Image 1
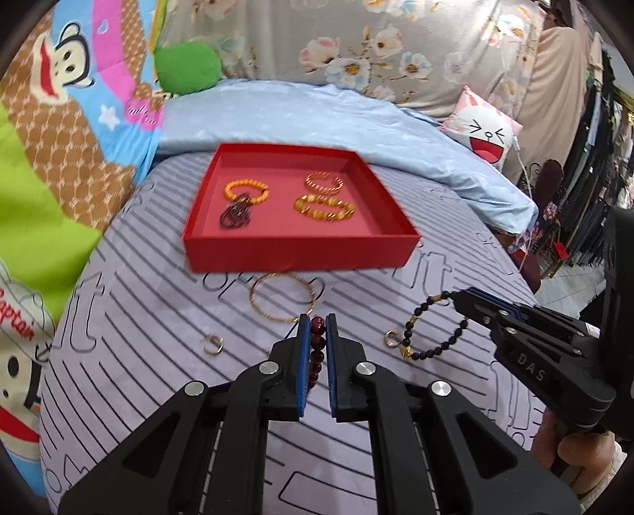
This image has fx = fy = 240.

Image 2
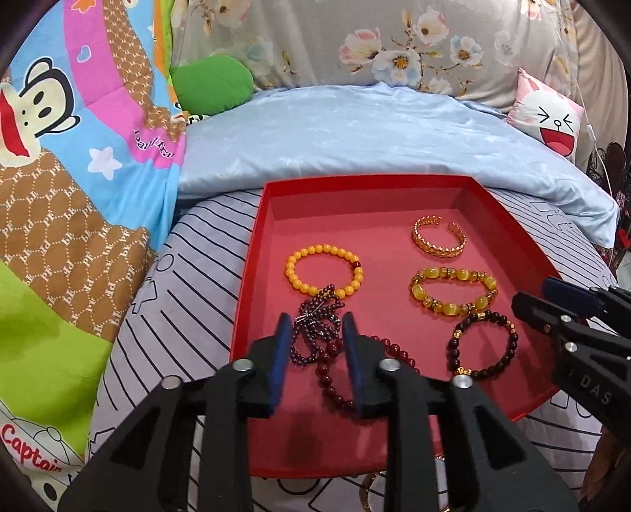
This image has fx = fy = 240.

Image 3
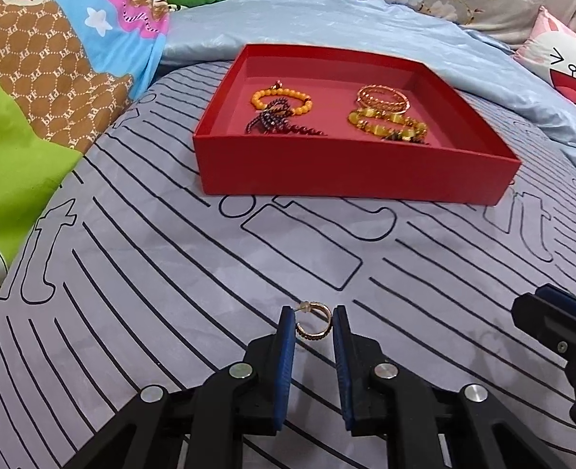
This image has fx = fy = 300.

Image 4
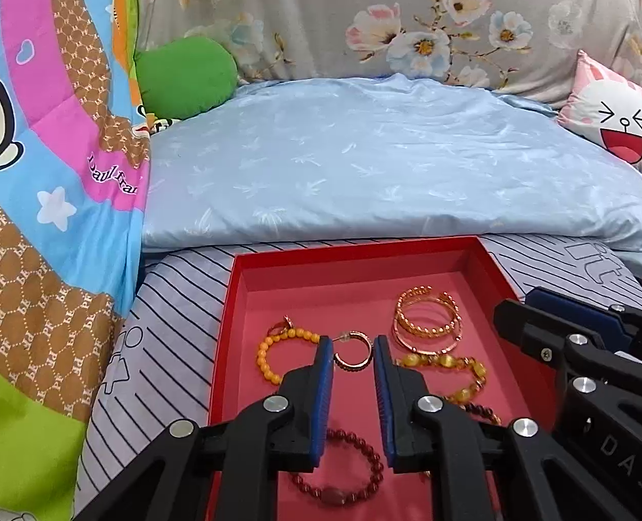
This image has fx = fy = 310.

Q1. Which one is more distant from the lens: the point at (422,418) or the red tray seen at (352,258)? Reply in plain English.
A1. From the camera's viewpoint, the farther of the point at (422,418) and the red tray seen at (352,258) is the red tray seen at (352,258).

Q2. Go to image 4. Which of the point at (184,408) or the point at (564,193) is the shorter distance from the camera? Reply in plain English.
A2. For the point at (184,408) versus the point at (564,193), closer to the camera is the point at (184,408).

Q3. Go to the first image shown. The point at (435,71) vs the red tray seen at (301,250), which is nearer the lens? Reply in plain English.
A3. Between the red tray seen at (301,250) and the point at (435,71), the nearer to the camera turns out to be the red tray seen at (301,250).

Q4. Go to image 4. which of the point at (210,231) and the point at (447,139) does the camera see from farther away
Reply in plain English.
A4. Comparing the point at (210,231) with the point at (447,139), the object at greater depth is the point at (447,139).

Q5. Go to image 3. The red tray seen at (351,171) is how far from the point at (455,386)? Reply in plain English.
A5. distance from the point at (455,386) to the red tray seen at (351,171) is roughly 145 millimeters

